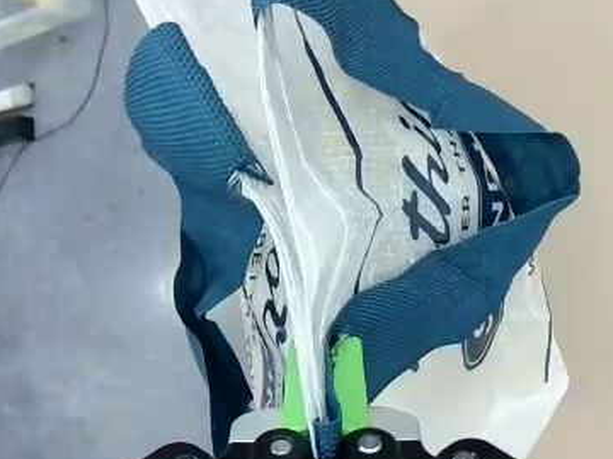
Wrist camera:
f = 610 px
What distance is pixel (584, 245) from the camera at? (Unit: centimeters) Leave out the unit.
44.8
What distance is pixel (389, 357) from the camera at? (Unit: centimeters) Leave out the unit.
15.7
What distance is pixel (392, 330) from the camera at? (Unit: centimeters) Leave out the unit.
15.3
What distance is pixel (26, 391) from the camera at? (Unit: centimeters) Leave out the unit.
164.2
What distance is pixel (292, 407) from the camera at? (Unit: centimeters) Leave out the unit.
12.2
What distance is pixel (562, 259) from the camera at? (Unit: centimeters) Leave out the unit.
45.2
